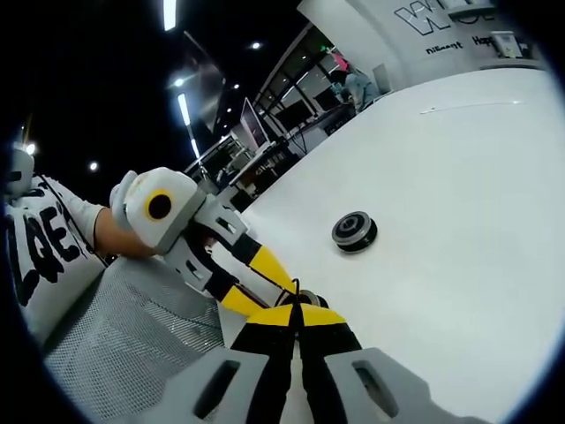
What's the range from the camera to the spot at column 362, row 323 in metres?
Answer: 0.11
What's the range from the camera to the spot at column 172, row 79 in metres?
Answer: 1.77
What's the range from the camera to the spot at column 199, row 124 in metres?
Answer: 3.34
